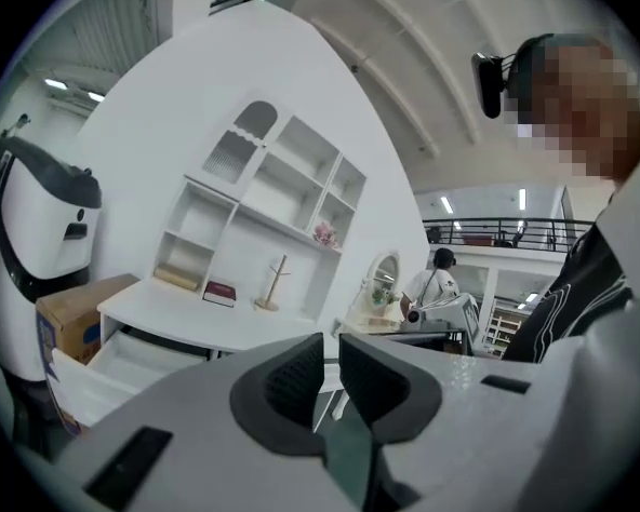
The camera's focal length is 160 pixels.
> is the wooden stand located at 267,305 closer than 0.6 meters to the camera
no
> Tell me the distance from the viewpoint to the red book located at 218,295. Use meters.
0.728 meters
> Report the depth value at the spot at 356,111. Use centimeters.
134.0 centimeters
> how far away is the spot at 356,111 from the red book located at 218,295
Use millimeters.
2008 millimeters
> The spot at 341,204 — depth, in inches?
42.3 inches
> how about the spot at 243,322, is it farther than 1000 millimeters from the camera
no
